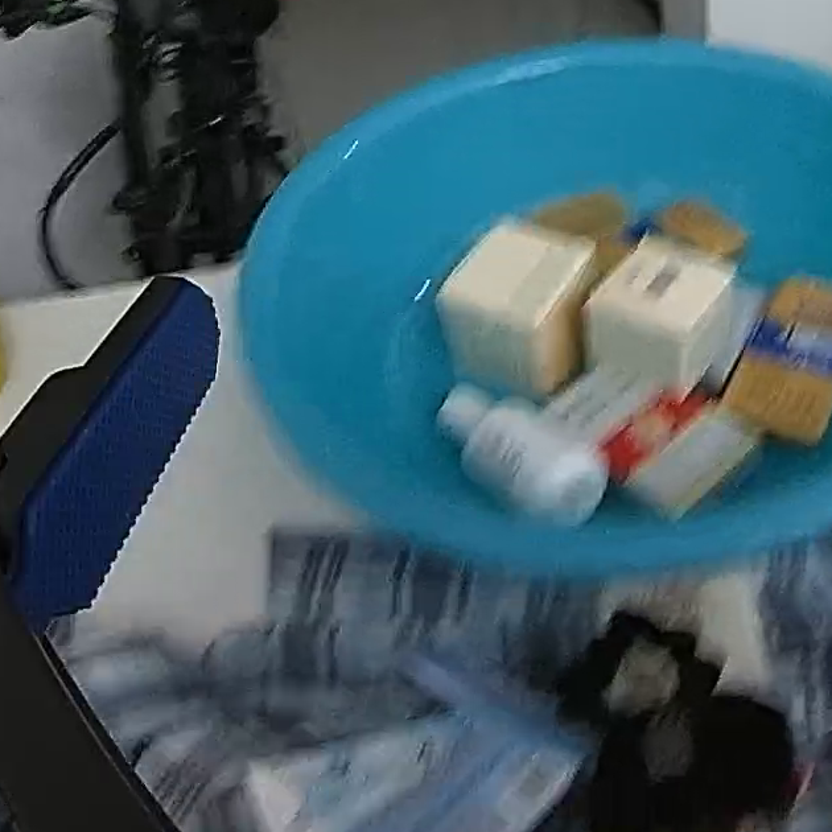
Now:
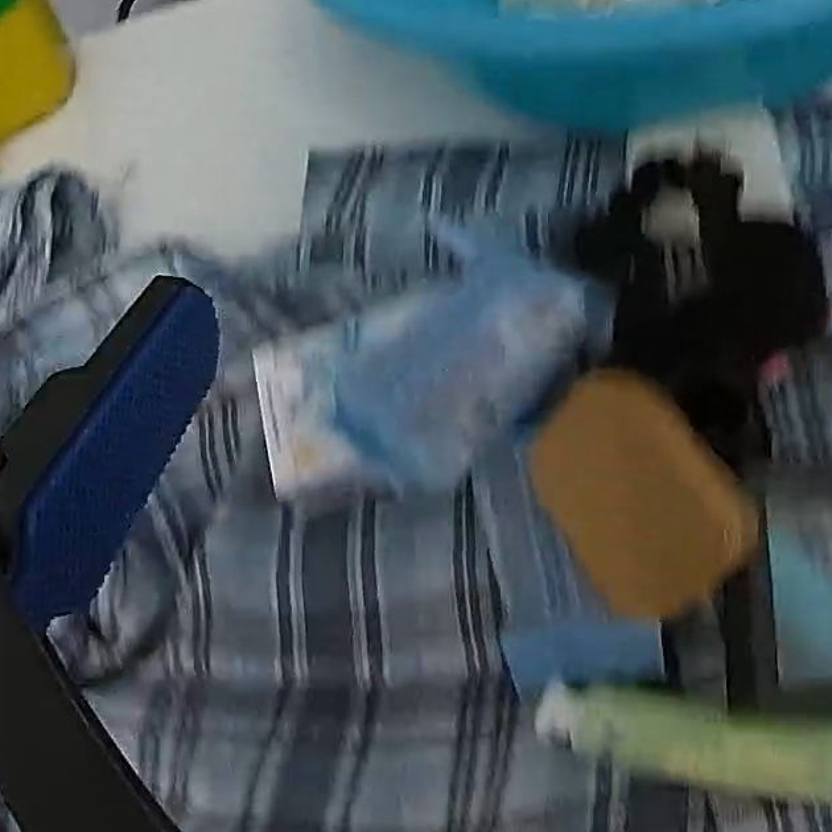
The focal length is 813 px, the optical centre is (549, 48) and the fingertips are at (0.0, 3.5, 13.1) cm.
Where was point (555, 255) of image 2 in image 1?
[529, 673]
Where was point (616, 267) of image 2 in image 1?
[594, 710]
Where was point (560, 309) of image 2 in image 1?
[549, 788]
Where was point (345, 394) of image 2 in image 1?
out of view
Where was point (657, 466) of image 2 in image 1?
out of view
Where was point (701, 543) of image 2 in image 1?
out of view
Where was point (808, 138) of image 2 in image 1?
[777, 554]
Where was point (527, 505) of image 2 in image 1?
out of view
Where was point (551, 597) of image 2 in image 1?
out of view
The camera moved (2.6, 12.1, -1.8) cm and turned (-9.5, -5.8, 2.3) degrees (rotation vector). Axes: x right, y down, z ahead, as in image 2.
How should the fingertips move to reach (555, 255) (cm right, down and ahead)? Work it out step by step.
In image 1: (529, 673)
Lens distortion: too large to triangulate
Depth ≈ 29.9 cm
Right of the camera ≈ 0.2 cm
Down from the camera ≈ 7.8 cm
From the fingertips = (right, down, depth) − fingertips = (0.2, 7.8, 29.9) − (0.0, 3.5, 13.1) = (0.2, 4.3, 16.8) cm
Would the fingertips close on that exact spot? no
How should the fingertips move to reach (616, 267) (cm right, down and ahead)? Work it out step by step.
In image 1: (594, 710)
Lens distortion: too large to triangulate
Depth ≈ 24.3 cm
Right of the camera ≈ 2.0 cm
Down from the camera ≈ 6.7 cm
From the fingertips = (right, down, depth) − fingertips = (2.0, 6.7, 24.3) − (0.0, 3.5, 13.1) = (2.0, 3.2, 11.2) cm
Would the fingertips close on that exact spot? no
